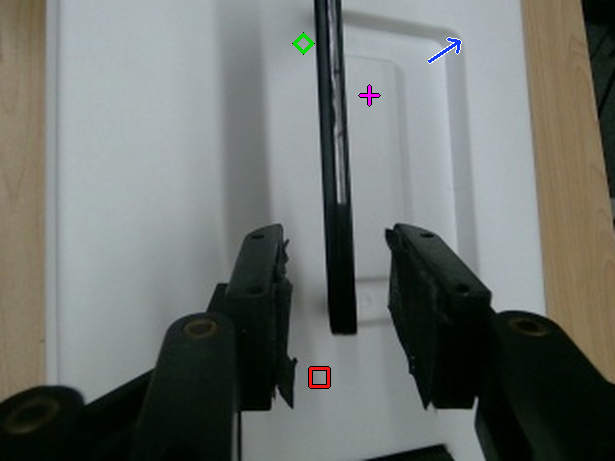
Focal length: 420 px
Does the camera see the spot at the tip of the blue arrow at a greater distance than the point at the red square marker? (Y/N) Y.
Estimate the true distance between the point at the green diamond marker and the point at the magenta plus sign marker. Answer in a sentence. Measured point to point, the point at the green diamond marker and the point at the magenta plus sign marker are 0.029 meters apart.
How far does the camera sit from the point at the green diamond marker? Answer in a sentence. From the lens, the point at the green diamond marker is about 0.144 meters away.
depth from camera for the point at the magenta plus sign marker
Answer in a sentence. In this image, the depth of the point at the magenta plus sign marker is roughly 0.152 meters.
